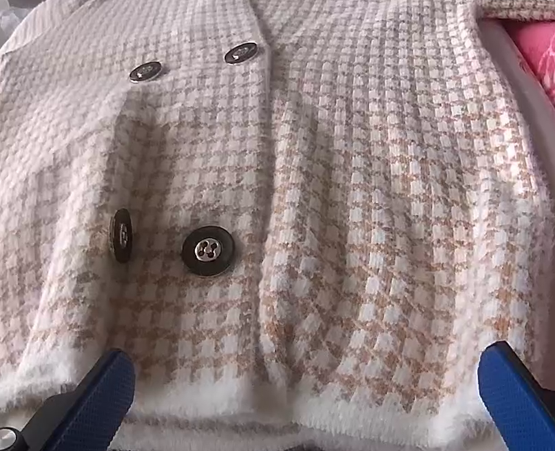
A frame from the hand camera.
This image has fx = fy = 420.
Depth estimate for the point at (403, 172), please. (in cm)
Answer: 23.4 cm
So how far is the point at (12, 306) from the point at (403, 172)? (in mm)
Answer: 225 mm
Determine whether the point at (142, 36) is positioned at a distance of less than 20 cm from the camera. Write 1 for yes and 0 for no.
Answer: 0
